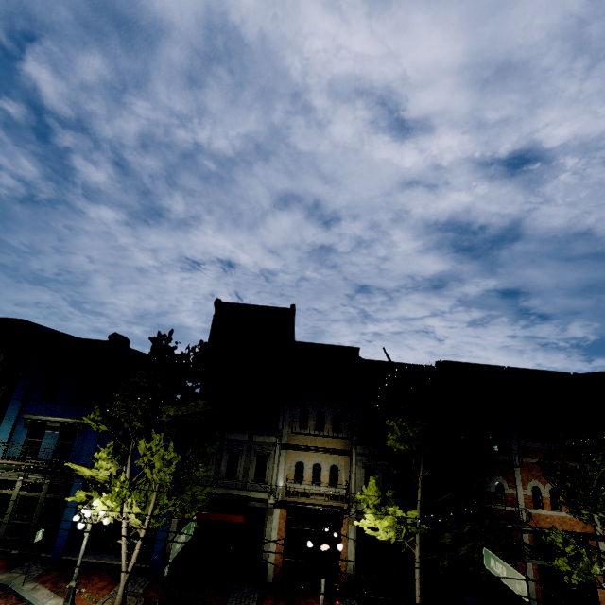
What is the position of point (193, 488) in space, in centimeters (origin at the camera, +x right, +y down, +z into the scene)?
(-528, 898, 1462)

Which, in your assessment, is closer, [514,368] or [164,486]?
[164,486]

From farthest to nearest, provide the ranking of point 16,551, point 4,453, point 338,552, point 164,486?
point 4,453, point 16,551, point 164,486, point 338,552

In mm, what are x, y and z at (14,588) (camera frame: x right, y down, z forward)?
(-12021, 11942, 12633)

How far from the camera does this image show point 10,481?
16484 millimetres

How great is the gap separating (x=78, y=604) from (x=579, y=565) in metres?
20.2

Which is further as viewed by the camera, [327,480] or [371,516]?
[327,480]

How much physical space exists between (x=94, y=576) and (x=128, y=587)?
303 centimetres

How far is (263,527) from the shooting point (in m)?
16.0

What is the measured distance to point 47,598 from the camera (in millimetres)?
12242

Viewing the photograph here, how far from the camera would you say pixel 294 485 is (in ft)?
55.1

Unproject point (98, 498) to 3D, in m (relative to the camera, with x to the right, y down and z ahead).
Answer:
(-8.88, 8.55, 13.18)

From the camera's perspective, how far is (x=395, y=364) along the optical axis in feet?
60.8

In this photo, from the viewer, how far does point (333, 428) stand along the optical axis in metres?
18.0

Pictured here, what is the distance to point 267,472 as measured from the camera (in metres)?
17.0

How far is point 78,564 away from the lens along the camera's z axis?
1216 cm

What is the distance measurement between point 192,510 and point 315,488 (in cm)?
690

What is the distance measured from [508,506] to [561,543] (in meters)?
2.17

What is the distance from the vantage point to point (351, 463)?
667 inches

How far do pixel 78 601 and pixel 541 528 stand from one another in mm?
22179

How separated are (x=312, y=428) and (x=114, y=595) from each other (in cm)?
1110

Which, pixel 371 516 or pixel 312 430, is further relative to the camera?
pixel 312 430

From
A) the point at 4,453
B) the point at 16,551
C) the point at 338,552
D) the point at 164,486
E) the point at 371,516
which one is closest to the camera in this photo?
the point at 338,552
